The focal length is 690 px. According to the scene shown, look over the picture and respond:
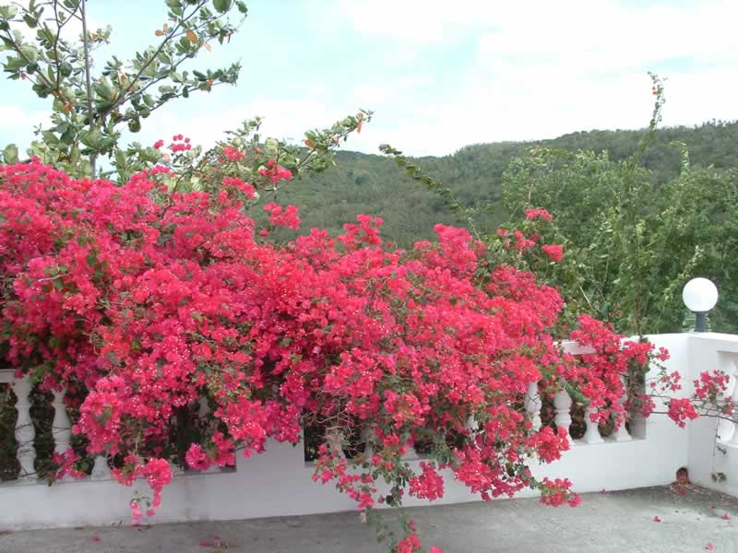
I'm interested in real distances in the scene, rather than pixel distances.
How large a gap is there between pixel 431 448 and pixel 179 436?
132 centimetres

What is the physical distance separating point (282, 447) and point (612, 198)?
6.48 metres

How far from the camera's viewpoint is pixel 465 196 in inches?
545

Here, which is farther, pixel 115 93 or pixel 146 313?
pixel 115 93

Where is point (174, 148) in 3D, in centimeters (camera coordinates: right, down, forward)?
(-127, -83, 452)

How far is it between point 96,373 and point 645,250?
4.94m

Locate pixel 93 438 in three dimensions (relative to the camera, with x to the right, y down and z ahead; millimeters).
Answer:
(-1126, 662, 2834)

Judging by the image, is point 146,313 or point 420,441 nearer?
point 146,313

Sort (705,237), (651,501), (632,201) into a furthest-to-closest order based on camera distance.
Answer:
1. (705,237)
2. (632,201)
3. (651,501)

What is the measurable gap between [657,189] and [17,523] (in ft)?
30.4

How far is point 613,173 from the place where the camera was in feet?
28.3

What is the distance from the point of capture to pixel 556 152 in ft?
19.3

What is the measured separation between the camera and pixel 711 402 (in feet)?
14.0

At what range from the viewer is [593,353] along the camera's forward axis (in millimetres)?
4215

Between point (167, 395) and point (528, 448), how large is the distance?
5.52 feet

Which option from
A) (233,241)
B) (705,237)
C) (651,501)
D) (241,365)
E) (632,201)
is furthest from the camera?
(705,237)

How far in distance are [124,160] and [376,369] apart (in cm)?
329

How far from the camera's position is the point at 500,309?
344 centimetres

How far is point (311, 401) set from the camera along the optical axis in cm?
314

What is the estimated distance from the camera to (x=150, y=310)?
9.80 feet

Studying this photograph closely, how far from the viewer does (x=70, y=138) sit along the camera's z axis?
5.26m

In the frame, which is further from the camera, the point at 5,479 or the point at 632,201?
the point at 632,201

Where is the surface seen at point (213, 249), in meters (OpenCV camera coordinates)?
(-0.77, -0.14, 3.44)
